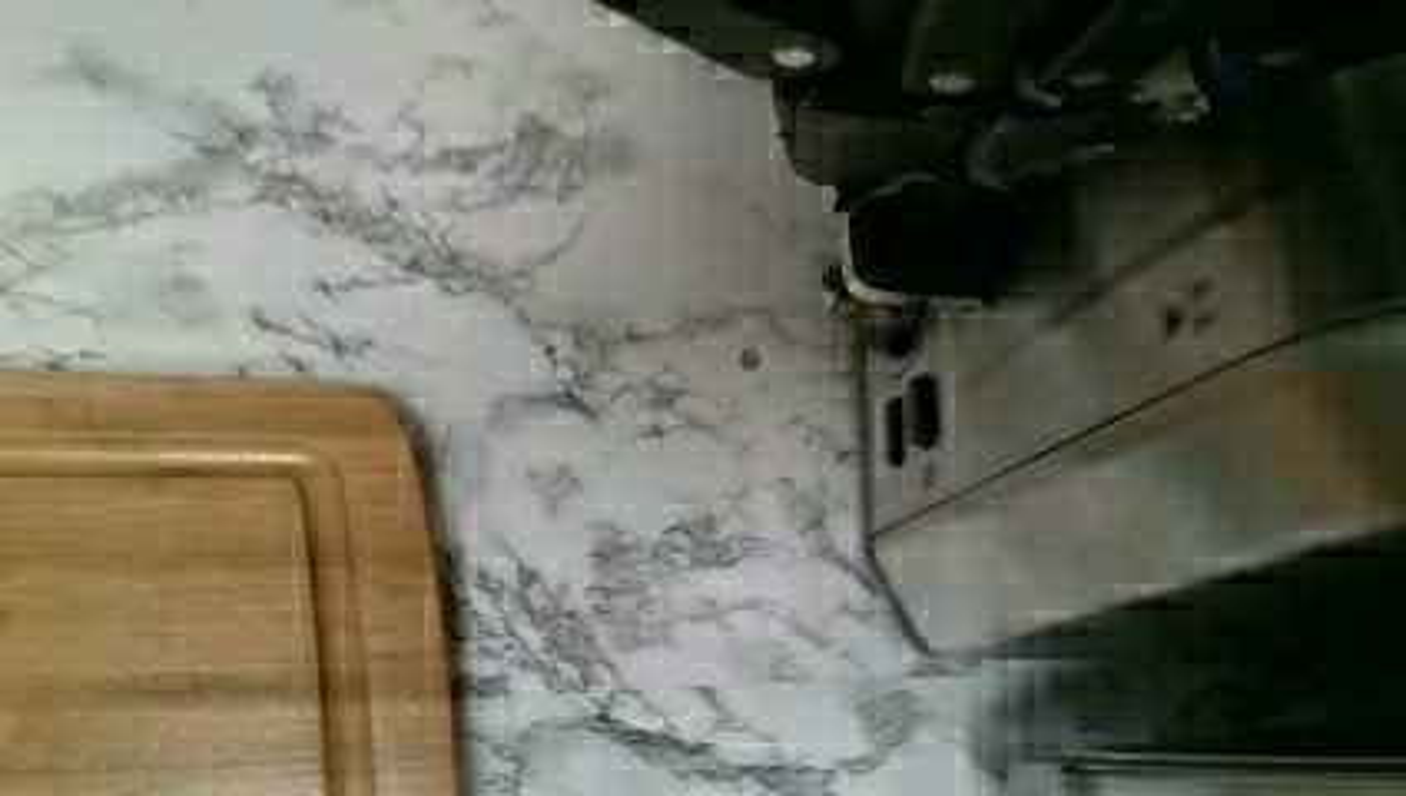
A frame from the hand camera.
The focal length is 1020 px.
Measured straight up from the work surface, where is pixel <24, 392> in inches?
0.7 in

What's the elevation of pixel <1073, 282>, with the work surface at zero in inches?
4.7 in

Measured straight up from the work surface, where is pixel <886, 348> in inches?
1.8 in

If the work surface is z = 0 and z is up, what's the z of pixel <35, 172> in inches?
0.0 in

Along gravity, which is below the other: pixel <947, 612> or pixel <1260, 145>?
pixel <947, 612>

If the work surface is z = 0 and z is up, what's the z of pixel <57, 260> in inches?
0.0 in

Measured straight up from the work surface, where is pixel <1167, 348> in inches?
5.4 in

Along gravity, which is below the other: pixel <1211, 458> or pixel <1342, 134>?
pixel <1211, 458>

